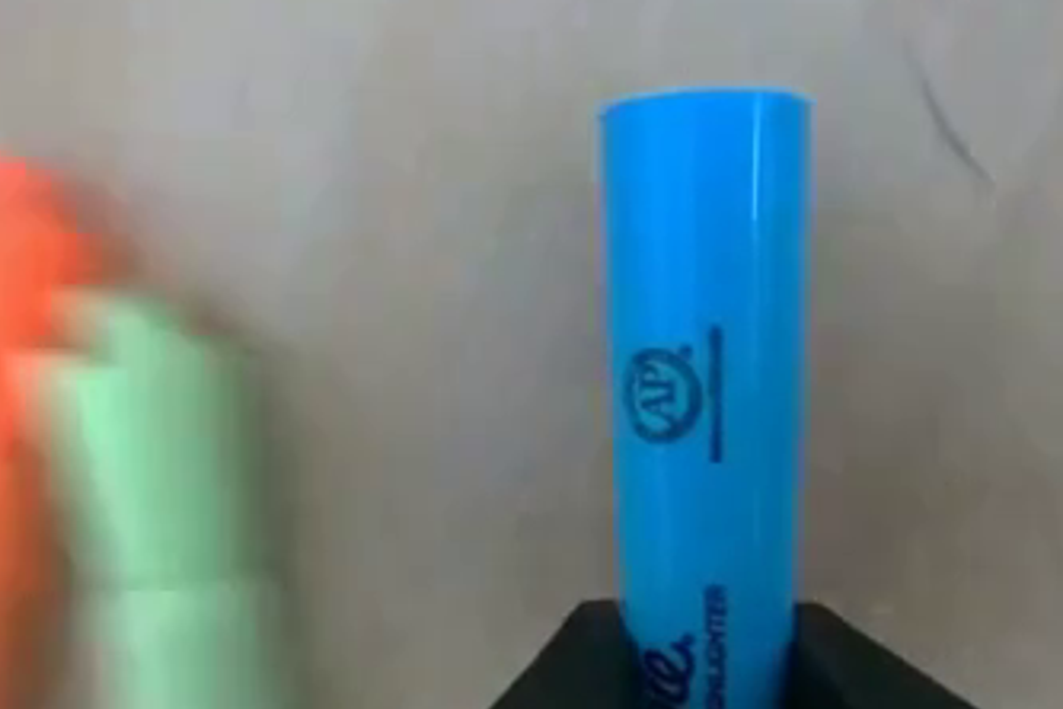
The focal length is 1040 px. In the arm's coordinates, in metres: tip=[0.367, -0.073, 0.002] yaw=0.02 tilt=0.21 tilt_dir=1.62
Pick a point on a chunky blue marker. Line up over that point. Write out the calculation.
Chunky blue marker: pixel (707, 391)
Spot straight below the gripper: (691, 640)
Offset right in the picture ≈ 0.001 m
Offset up in the picture ≈ 0.028 m
Picture right, in the arm's axes = (cos(yaw), sin(yaw)) = (cos(0.02), sin(0.02)) = (1.000, 0.020)
Picture up, in the arm's axes = (-sin(yaw), cos(yaw)) = (-0.020, 1.000)
Move = offset right × picture right + offset up × picture up = 0.001 × (1.000, 0.020) + 0.028 × (-0.020, 1.000) = (0.000, 0.028) m
New position = tip + move = (0.367, -0.073) + (0.000, 0.028) = (0.367, -0.045) m
Distance to move = √(0.000² + 0.028²) = 0.028 m
Lined up already (within 0.02 m)? 0.028 ≥ 0.02, so no
